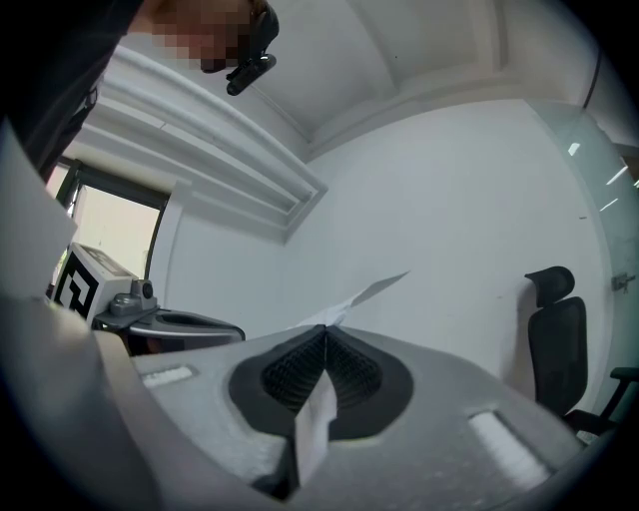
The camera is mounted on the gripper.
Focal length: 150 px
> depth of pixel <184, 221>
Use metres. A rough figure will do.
0.8 meters
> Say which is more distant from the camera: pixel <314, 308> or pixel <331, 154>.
pixel <331, 154>
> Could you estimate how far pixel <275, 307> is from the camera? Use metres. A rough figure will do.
1.3 meters
